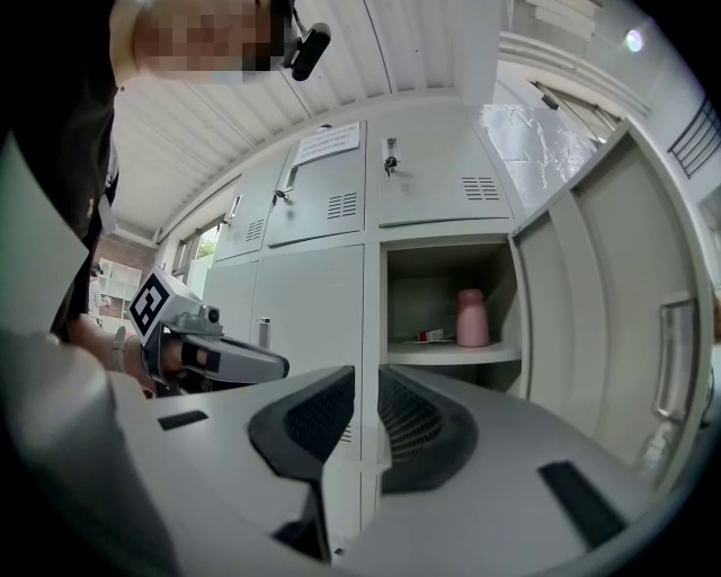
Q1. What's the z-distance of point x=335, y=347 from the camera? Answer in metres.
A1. 0.294 m from the camera.

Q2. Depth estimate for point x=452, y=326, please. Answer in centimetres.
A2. Its depth is about 56.1 cm.

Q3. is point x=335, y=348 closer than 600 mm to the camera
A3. yep

